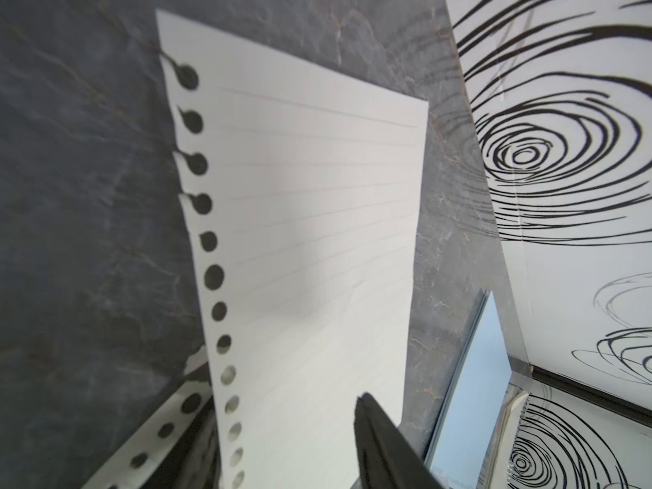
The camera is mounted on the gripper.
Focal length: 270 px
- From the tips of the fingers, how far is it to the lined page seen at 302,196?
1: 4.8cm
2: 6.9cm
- 2
